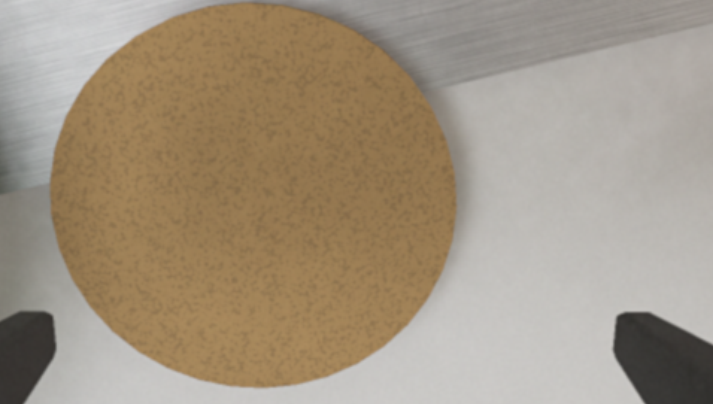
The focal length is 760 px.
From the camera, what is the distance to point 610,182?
17.3 cm

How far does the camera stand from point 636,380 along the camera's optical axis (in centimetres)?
12.4

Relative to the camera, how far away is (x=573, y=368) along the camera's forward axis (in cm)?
18.8

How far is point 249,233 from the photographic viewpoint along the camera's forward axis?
0.17 meters

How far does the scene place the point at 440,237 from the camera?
6.65 inches

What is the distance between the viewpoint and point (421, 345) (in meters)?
0.18

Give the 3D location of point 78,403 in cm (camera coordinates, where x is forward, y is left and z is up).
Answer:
(18.5, 6.8, -4.9)

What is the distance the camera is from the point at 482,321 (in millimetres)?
183

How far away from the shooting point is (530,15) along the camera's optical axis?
15.8 centimetres

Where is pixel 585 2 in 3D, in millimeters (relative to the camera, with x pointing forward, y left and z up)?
(158, -47, 41)
